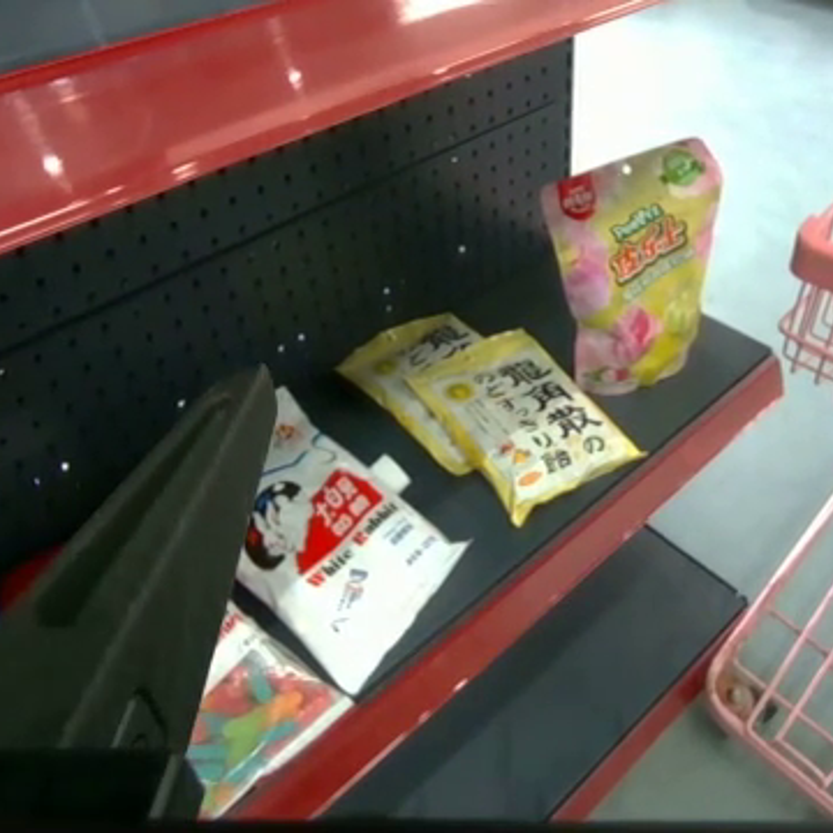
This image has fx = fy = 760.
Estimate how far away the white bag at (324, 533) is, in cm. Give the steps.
True span ≈ 11.4 cm
Edge pixels: (266, 600), (373, 478)
Span in pixels = √((373 - 266)² + (600 - 478)²) = 162 px
Distance = focal length · true span / span in pixels = 760 · 11.4 / 162 = 53.5 cm
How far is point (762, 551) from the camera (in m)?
1.104
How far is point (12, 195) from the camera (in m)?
0.205
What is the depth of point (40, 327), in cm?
52.7
